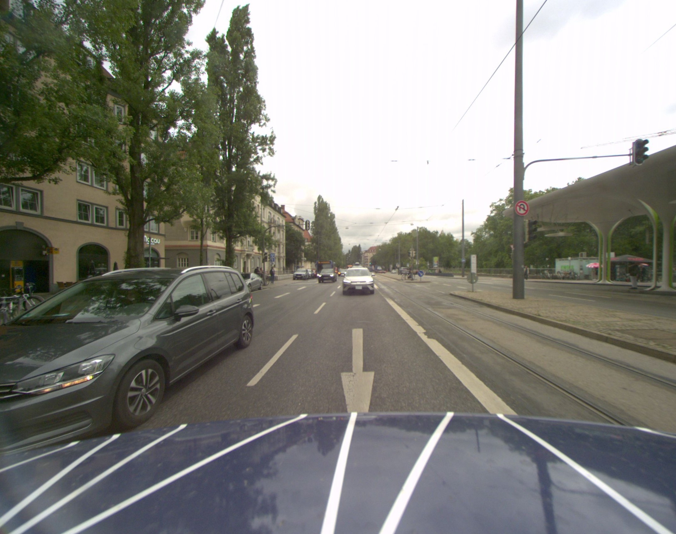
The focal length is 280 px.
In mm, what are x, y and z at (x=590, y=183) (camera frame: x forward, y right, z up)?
(15365, 14373, 4749)

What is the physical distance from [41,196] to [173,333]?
24.3 metres

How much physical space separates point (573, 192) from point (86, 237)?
34115 mm

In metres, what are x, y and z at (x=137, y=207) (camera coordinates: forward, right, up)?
(17.87, -11.89, 3.55)

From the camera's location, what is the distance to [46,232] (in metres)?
20.0

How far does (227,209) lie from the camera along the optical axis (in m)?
30.1

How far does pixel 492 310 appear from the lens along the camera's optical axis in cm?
973

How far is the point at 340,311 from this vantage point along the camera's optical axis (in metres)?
10.9

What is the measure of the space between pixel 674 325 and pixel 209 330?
9.99 meters

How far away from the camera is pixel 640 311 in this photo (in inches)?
373

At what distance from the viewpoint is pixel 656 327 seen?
605cm

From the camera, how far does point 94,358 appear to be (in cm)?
284

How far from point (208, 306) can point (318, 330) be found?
3.28 metres

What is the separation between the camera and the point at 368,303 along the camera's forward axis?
12.6 metres

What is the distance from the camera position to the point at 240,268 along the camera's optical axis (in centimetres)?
5087

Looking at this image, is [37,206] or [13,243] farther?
[37,206]

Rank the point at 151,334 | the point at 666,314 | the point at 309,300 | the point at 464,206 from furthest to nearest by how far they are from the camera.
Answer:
1. the point at 464,206
2. the point at 309,300
3. the point at 666,314
4. the point at 151,334

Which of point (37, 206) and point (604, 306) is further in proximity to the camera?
point (37, 206)

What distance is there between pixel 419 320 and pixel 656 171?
15.4m

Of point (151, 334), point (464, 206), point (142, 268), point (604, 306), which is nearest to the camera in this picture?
point (151, 334)

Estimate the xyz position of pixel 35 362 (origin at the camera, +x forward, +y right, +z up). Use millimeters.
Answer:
(2762, -2749, -870)

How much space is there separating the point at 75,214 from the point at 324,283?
19845mm

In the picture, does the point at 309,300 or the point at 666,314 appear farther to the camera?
the point at 309,300
